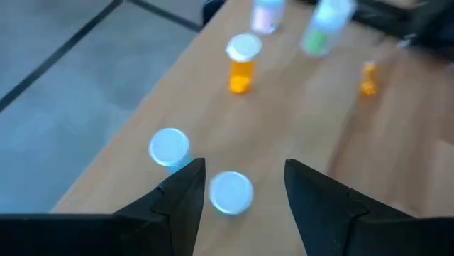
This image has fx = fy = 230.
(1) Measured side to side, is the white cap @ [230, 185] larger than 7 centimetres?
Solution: no
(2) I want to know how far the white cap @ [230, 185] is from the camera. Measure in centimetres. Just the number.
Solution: 15.1
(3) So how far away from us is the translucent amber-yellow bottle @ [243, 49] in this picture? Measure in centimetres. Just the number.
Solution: 20.0
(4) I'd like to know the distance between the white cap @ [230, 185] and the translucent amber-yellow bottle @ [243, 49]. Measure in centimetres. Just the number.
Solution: 11.8
